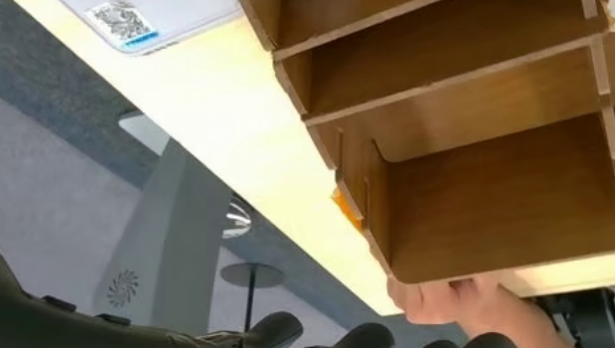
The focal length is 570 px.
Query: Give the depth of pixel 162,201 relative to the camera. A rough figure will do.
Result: 5 feet
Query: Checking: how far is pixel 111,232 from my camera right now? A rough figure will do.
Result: 7 feet
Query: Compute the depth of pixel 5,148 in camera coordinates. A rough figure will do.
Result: 6 feet
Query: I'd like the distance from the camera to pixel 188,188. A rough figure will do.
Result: 5 feet
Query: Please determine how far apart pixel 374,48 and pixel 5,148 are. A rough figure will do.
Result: 6 feet
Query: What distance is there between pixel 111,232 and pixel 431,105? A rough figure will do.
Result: 7 feet
